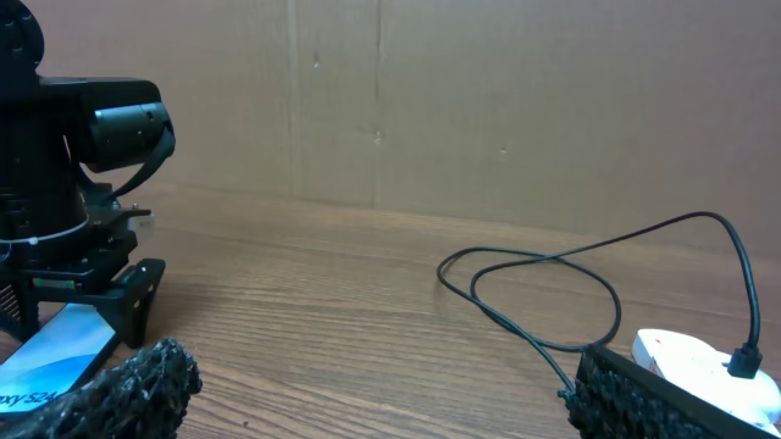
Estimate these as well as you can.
(1) How far is the connector in front of your fingers, counting only the direction they point in millimetres? Reply in plain English.
Solution: The connector: 139 mm.
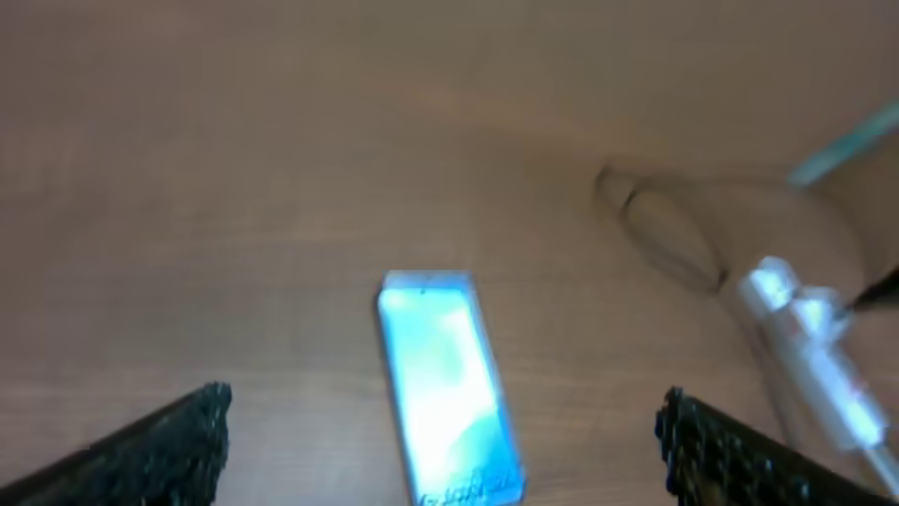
(2) How far is the phone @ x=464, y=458 in front of your fingers, counting only the direction they point in millimetres? Reply in plain English.
Solution: The phone: 125 mm.
